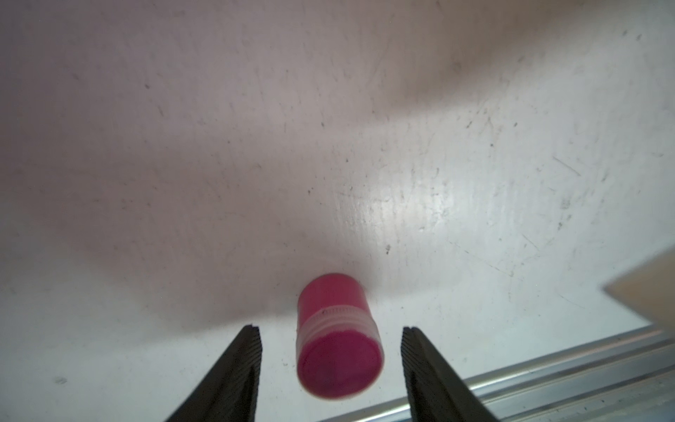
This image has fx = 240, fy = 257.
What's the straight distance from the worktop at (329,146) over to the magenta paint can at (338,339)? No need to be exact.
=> 7cm
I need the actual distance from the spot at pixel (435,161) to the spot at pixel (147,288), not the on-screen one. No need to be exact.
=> 13cm
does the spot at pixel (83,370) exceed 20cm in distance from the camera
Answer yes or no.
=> no
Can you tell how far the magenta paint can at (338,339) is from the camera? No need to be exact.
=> 8cm
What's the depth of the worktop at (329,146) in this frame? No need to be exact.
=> 9cm
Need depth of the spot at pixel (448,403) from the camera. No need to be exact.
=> 6cm
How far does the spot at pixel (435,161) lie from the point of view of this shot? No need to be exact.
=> 10cm
